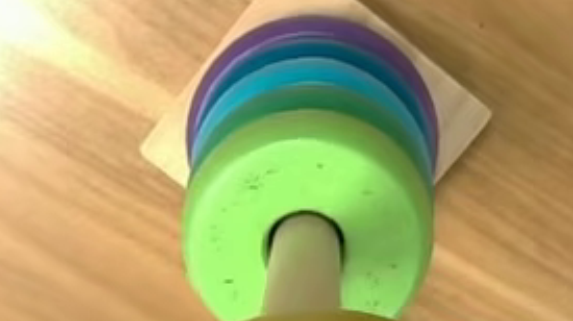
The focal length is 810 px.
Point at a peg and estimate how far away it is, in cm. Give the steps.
Position in the image: (303, 265)
Edges: (268, 263), (341, 267)
Apparent span = √((341 - 268)² + (267 - 263)²) = 73 px
Physical span ≈ 1.4 cm
Depth = focal length × physical span / apparent span = 810 × 1.4 / 73 = 15.5 cm
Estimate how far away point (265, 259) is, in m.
0.169
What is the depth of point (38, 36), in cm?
27.7
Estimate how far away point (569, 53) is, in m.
0.276
